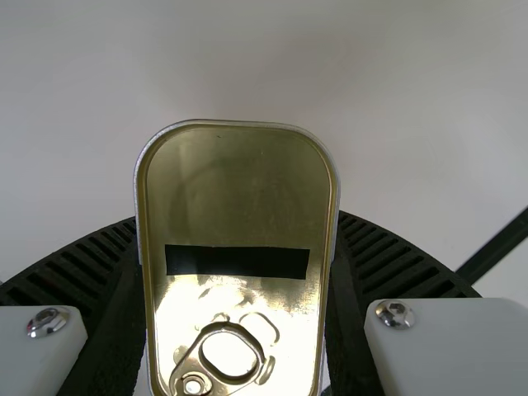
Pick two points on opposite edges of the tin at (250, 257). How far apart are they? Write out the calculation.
Physical size ≈ 5.3 cm
Endpoints: (139, 257), (332, 257)
Size in the image = 332 − 139 = 193 px
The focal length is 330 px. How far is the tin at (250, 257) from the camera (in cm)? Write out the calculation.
Distance from the camera = focal length × physical size ÷ size in the image = 330 × 5.3 ÷ 193 = 9.1 cm
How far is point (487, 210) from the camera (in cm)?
20.9
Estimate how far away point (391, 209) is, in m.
0.206
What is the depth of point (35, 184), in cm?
19.2
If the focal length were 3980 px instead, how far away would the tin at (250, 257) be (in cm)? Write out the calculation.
Distance from the camera = focal length × physical size ÷ size in the image = 3980 × 5.3 ÷ 193 = 109.3 cm
